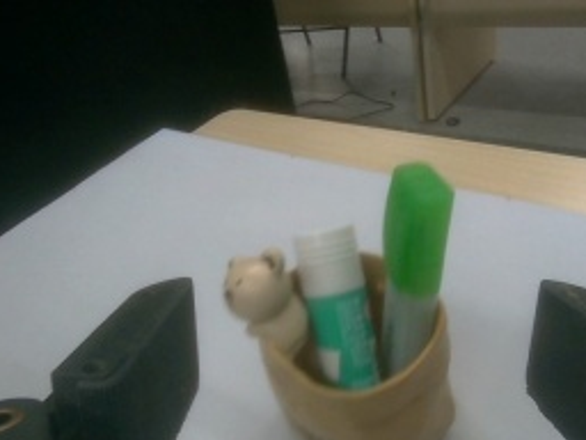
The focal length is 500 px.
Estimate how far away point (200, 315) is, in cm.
32.5
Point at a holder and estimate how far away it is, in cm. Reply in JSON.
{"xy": [371, 418], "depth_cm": 17.6}
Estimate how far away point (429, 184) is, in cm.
15.4
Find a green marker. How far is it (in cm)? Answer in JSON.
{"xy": [415, 246], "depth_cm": 16.0}
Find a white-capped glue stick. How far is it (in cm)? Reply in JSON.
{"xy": [339, 308], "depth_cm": 19.5}
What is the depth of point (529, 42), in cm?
207.6
